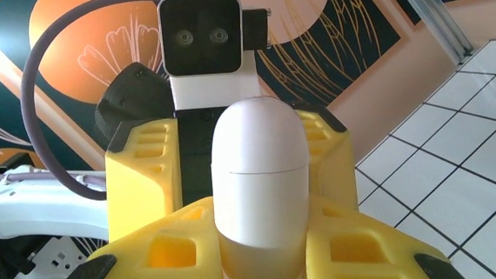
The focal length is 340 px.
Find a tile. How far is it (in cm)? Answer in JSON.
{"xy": [465, 200], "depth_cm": 46.9}
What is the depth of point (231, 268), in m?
0.073
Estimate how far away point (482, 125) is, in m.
0.555
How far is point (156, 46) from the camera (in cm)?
71.5
